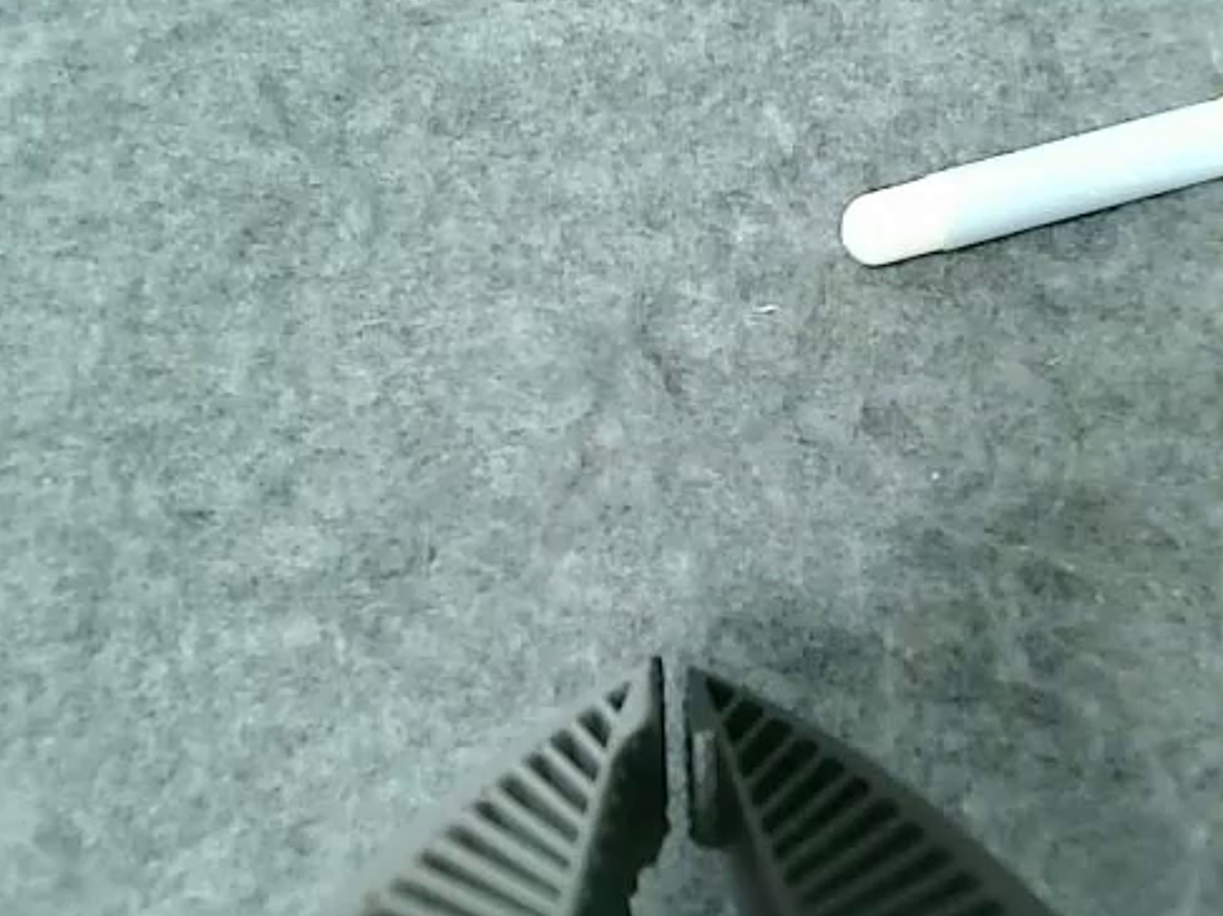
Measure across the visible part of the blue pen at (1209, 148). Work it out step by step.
Physical span ≈ 1.2 cm
Edges: (1198, 105), (1217, 178)
Apparent span = sqrt((1217 - 1198)^2 + (178 - 105)^2) = 75 px
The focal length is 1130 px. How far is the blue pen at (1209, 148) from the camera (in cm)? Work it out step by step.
Distance from the camera = focal length * physical span / apparent span = 1130 * 1.2 / 75 = 18.1 cm
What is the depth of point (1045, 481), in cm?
17.1
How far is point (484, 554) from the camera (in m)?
0.17
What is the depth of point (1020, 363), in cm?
17.7
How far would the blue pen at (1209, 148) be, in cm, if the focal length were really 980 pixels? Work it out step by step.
Distance from the camera = focal length * physical span / apparent span = 980 * 1.2 / 75 = 15.7 cm
